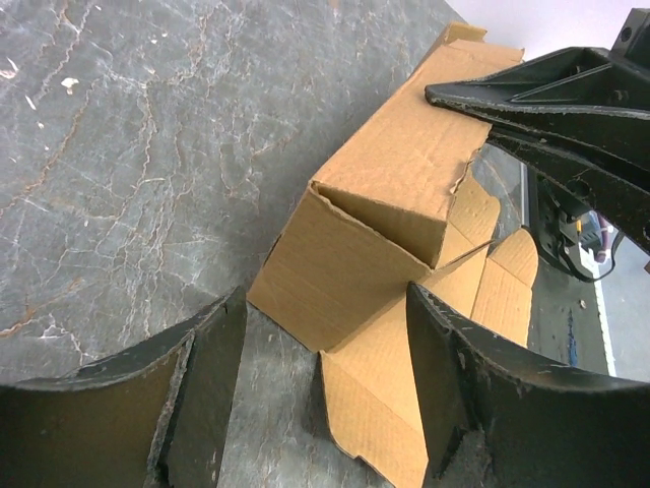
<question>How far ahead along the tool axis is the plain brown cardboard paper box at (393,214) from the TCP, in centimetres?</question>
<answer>0.8 cm</answer>
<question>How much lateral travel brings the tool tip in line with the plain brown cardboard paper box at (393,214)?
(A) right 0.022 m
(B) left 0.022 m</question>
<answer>(A) right 0.022 m</answer>
